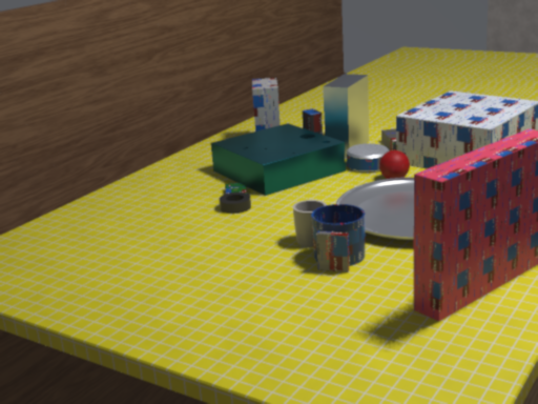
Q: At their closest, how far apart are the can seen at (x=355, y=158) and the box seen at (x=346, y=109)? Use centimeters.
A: 2.6
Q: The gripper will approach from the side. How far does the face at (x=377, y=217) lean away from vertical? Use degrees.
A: 90
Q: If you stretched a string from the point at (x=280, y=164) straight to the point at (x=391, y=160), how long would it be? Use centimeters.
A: 20.5
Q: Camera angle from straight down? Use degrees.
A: 68
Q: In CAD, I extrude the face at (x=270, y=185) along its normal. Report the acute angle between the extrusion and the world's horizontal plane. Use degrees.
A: 1
